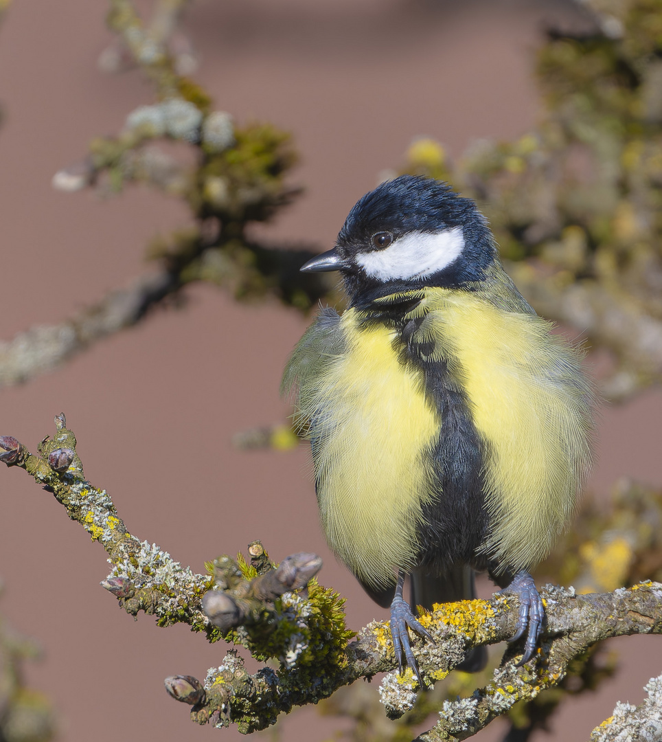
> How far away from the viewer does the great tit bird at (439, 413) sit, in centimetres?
17.9 centimetres or so.
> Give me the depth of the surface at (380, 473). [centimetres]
18.1 centimetres from the camera.
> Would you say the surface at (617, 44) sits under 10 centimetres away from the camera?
No
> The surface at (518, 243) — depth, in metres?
Roughly 0.263 metres.
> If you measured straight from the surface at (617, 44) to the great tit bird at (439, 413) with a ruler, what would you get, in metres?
Just about 0.130 metres.
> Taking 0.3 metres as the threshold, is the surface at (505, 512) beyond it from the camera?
No
